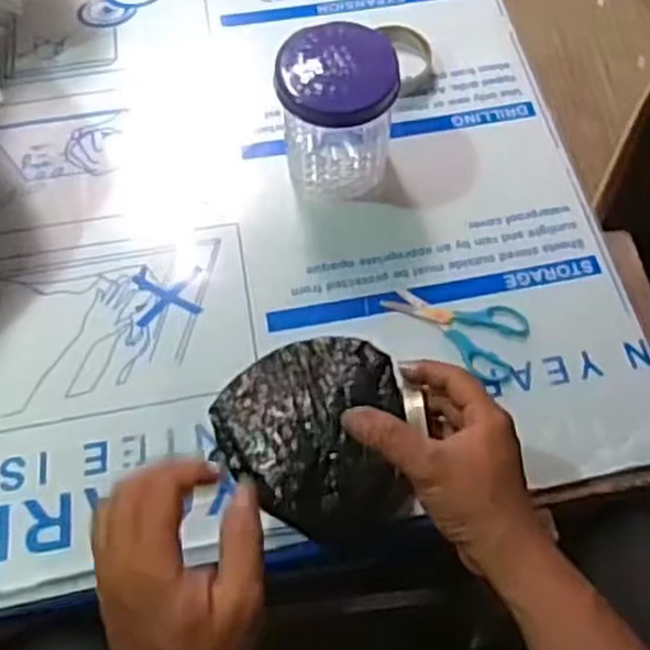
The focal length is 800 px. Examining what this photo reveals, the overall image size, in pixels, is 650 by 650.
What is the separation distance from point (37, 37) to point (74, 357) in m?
0.371

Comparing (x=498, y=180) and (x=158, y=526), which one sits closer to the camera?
(x=158, y=526)

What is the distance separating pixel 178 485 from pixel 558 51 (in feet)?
4.106

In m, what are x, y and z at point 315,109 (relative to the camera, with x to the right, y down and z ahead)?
(-0.008, -0.183, 0.654)

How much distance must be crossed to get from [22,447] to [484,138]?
48.7 cm

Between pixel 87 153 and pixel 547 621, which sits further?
pixel 87 153

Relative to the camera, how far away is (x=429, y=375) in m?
0.526

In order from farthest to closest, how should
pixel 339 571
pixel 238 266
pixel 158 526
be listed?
1. pixel 238 266
2. pixel 339 571
3. pixel 158 526

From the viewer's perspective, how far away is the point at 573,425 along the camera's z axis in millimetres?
659

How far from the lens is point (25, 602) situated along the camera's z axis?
0.619 metres

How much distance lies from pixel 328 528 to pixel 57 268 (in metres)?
0.324

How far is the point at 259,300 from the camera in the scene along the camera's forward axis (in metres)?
0.703

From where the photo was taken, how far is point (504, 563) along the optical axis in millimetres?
453

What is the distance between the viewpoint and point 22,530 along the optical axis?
62.7 cm

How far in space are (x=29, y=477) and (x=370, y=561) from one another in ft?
0.859

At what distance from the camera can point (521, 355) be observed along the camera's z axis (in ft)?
2.226

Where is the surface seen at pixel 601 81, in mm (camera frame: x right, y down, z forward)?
(499, -437, 1363)

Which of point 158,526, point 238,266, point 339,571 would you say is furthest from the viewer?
point 238,266

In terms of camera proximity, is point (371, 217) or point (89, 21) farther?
point (89, 21)

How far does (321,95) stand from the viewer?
65.1cm

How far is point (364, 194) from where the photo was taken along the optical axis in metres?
0.744

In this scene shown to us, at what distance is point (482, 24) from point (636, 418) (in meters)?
0.441

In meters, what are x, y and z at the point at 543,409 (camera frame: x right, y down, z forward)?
(0.179, 0.065, 0.665)
